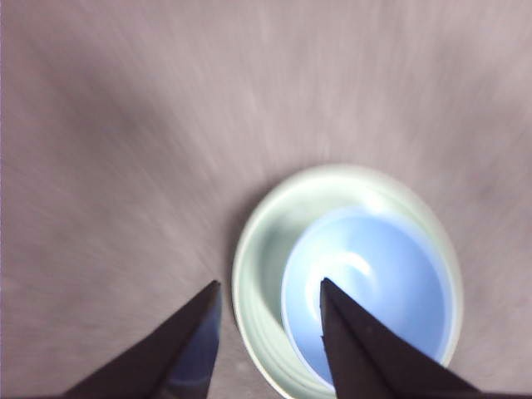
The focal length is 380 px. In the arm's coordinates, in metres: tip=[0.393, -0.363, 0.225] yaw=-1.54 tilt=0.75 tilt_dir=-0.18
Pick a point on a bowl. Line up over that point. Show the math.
Bowl: pixel (377, 255)
Where the gripper would land: (227, 324)
Offset right in the image ≈ 0.131 m
Offset up in the image ≈ 0.058 m
Image right, in the arm's axes = (cos(yaw), sin(yaw)) = (cos(-1.54), sin(-1.54)) = (0.031, -1.000)
Image up, in the arm's axes = (-sin(yaw), cos(yaw)) = (1.000, 0.031)
Move = offset right × image right + offset up × image up = 0.131 × (0.031, -1.000) + 0.058 × (1.000, 0.031) = (0.062, -0.129) m
Goal = tip + move = (0.393, -0.363) + (0.062, -0.129) = (0.455, -0.492) m
Length of the move = √(0.062² + (-0.129)²) = 0.143 m
Already lined up (within 0.02 m)? 0.143 ≥ 0.02, so no
